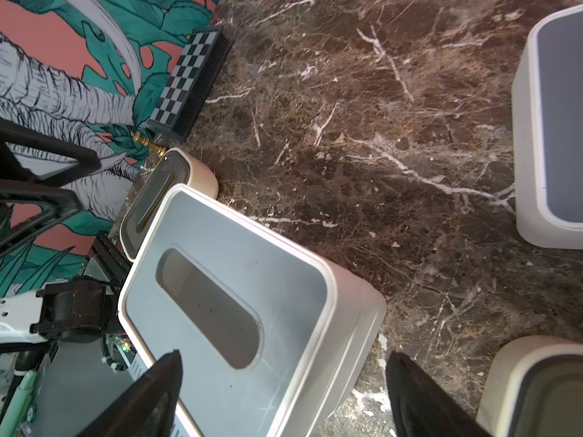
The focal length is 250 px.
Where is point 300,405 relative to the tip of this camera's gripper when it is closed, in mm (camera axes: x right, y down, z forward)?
(8, 39, 33)

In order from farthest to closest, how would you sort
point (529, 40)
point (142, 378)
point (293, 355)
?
point (529, 40), point (293, 355), point (142, 378)

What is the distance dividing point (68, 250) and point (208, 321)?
0.68 meters

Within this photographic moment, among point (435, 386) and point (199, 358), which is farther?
point (199, 358)

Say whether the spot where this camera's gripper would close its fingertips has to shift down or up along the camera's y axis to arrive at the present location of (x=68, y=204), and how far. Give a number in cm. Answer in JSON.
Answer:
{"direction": "up", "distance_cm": 6.2}

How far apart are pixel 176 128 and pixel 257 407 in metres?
0.55

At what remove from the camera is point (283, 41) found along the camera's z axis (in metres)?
0.48

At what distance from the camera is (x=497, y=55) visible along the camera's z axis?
0.29 m

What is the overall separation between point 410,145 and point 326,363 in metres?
0.27

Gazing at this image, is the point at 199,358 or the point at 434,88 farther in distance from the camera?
the point at 434,88

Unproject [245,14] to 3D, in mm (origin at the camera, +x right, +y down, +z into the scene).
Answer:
(-108, -438, 572)

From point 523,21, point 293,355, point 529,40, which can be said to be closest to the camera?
point 293,355

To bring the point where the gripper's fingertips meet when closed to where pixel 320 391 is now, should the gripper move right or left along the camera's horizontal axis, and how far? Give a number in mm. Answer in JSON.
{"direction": "right", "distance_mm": 22}

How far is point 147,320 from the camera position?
0.18 m

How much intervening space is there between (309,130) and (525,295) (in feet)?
1.02

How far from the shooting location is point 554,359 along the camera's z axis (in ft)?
0.52

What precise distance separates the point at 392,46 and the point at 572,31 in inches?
7.43

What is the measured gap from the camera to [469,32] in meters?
0.32

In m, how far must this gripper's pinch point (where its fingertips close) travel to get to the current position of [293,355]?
0.03

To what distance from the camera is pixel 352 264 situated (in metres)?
0.30

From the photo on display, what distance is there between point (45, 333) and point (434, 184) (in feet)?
1.77

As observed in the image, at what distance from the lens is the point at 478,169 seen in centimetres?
26.9

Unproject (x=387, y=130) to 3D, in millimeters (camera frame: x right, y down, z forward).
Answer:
(125, -107, 330)

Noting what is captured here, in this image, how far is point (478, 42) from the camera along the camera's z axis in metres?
0.31

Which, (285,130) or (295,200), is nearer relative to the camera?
(295,200)

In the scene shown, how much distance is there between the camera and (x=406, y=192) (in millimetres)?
296

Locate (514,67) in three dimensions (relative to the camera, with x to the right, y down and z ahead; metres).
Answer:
(0.243, -0.154, 0.282)
